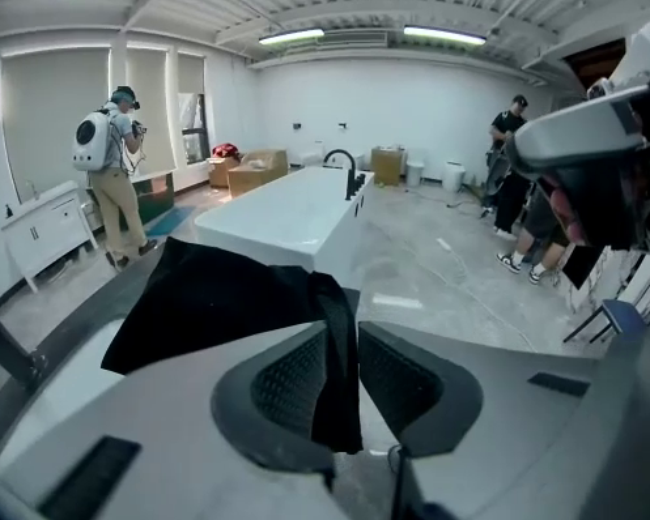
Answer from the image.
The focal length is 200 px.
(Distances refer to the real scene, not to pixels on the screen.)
Pixel <415, 101> lies at a distance from pixel <389, 80> of about 2.3 ft.
The image puts pixel <398, 316> at a depth of 4.0 ft.
Measured from the camera, pixel <415, 101> is 9.4 ft away.
Of pixel <241, 133> and pixel <389, 80>, the more distant from the viewpoint is pixel <241, 133>.
The camera sees pixel <318, 122> at a depth of 12.3 ft.
